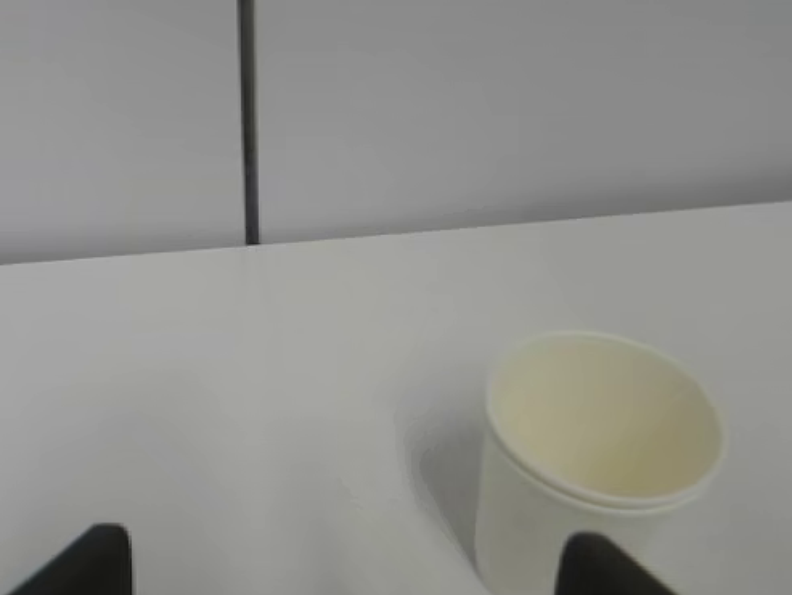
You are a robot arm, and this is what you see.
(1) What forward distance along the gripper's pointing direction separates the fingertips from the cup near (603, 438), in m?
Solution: about 0.157 m
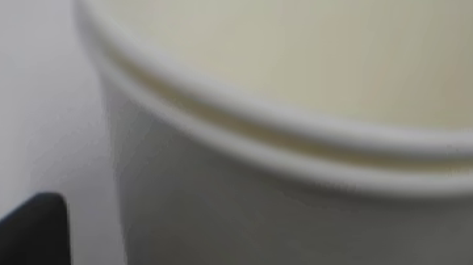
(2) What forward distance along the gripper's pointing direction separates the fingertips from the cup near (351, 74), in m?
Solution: about 0.015 m
